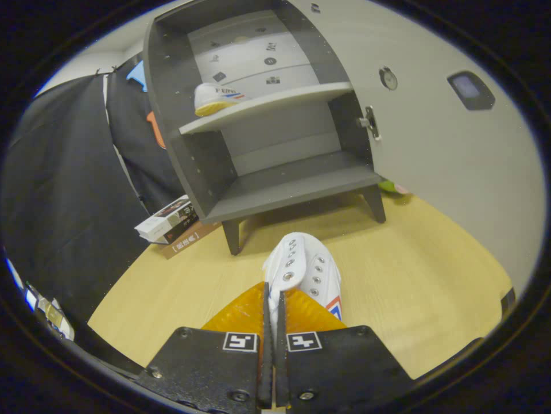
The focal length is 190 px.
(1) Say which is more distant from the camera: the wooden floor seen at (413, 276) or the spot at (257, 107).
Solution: the spot at (257, 107)
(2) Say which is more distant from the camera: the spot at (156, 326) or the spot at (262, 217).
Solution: the spot at (262, 217)
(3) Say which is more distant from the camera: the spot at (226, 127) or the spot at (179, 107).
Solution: the spot at (226, 127)
